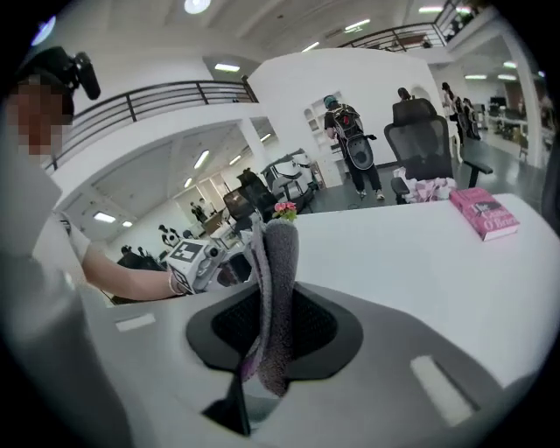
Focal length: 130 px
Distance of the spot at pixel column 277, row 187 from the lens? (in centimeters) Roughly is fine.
234 centimeters
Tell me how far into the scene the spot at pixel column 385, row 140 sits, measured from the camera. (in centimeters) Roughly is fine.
209 centimeters
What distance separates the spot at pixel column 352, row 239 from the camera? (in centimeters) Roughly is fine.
42 centimeters
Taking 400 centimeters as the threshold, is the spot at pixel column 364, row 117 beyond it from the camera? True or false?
false
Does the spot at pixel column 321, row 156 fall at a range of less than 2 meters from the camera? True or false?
false
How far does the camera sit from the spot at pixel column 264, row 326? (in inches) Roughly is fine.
3 inches
